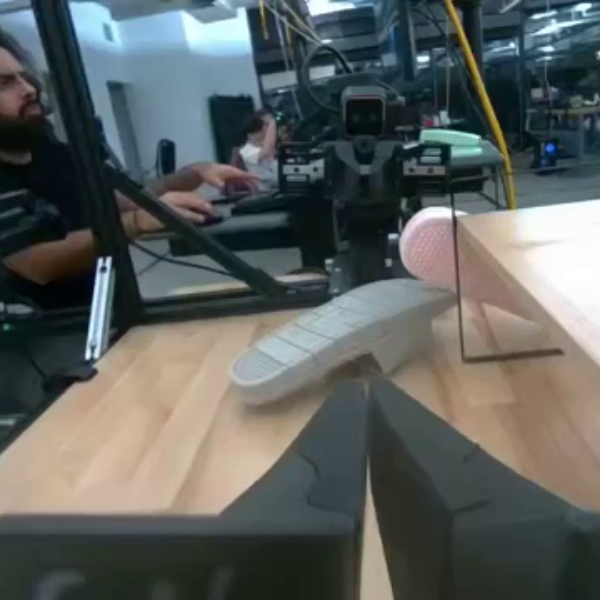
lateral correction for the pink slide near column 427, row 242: right
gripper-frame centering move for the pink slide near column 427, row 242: right by 9.1 cm, down by 7.6 cm
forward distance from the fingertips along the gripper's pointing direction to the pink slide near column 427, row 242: 42.3 cm
